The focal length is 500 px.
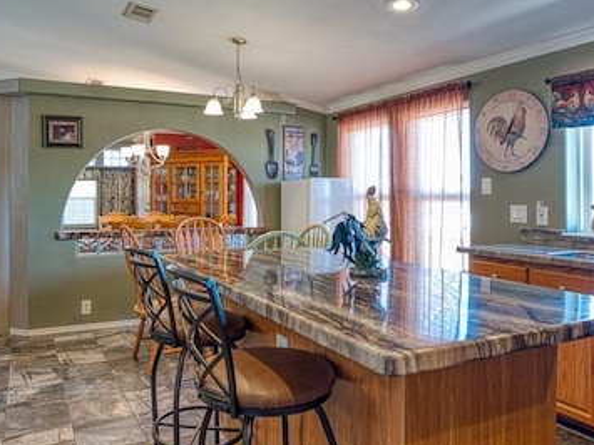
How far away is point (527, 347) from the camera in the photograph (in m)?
1.20

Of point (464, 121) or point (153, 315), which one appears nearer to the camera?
point (153, 315)

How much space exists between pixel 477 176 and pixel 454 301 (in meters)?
2.63

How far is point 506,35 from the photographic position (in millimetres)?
3394

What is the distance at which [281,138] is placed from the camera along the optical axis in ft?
17.6

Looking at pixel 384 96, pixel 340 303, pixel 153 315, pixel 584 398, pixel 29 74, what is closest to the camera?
pixel 340 303

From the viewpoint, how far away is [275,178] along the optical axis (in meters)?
5.36

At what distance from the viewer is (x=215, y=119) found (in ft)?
16.4

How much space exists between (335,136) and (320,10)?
2432mm

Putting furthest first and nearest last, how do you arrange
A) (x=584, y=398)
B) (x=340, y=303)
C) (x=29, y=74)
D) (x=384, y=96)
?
(x=29, y=74)
(x=384, y=96)
(x=584, y=398)
(x=340, y=303)

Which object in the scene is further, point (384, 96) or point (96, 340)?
point (384, 96)

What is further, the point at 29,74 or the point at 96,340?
the point at 29,74

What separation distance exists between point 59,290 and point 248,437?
3.48 m

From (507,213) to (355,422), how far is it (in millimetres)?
2688

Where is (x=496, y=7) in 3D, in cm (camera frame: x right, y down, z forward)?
(113, -124, 299)

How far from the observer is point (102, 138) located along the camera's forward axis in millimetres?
4422

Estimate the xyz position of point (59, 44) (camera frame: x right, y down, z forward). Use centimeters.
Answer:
(-225, -168, 450)

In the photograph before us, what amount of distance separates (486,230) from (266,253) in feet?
6.52

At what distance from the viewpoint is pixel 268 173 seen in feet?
17.4

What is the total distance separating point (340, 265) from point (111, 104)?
3.12 metres

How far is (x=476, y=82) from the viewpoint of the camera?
392 cm

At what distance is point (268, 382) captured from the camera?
1431mm

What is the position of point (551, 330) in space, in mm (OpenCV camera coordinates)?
(585, 250, 1246)
